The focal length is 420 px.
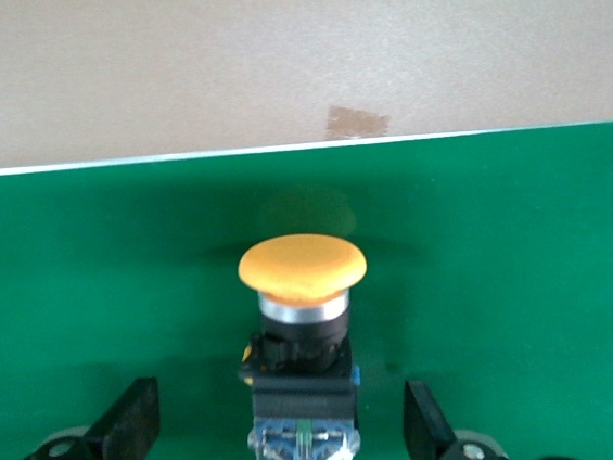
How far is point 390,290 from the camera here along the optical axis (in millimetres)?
148

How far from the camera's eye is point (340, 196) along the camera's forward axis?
0.467 feet

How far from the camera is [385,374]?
0.15 m

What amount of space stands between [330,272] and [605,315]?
0.10m

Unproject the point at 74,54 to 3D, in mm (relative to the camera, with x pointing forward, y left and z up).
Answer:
(203, 111, 84)

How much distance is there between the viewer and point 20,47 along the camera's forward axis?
0.20 meters

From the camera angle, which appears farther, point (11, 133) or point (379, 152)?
point (11, 133)

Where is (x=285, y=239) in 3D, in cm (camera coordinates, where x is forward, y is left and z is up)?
(14.4, 0.7, -0.3)

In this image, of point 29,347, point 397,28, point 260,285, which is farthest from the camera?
point 397,28

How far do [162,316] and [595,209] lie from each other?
6.15 inches

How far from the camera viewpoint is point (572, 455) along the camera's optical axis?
0.517 feet

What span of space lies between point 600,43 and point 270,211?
0.17 meters

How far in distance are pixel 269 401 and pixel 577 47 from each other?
8.03 inches

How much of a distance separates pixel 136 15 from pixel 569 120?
0.21 meters

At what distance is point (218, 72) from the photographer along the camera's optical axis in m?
0.20

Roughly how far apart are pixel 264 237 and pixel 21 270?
90 millimetres

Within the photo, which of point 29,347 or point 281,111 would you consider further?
point 281,111

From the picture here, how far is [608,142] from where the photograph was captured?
5.30 inches

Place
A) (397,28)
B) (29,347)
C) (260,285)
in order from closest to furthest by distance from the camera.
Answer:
1. (260,285)
2. (29,347)
3. (397,28)

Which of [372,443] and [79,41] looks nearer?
[372,443]

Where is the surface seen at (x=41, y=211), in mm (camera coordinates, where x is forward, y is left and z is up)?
(148, 93, 7)

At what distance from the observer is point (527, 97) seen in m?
0.20

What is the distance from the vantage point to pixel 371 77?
19.9 cm
